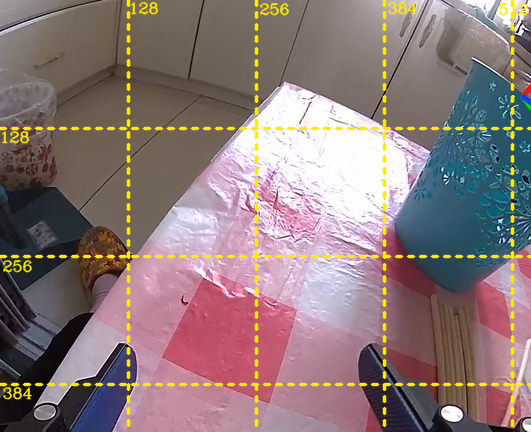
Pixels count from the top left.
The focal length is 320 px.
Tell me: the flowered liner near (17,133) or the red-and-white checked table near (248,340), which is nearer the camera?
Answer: The red-and-white checked table is closer.
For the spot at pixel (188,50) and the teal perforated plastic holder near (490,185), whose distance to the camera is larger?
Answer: The spot at pixel (188,50) is further.
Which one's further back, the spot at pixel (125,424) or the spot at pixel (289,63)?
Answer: I think the spot at pixel (289,63).
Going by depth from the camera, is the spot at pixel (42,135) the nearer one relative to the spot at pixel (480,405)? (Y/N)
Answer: N.
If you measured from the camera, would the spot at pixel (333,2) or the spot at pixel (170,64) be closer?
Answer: The spot at pixel (333,2) is nearer the lens.
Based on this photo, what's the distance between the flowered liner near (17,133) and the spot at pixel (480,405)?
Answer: About 85.4 cm.
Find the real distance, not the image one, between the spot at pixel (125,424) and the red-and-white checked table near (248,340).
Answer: Around 7.1 cm.
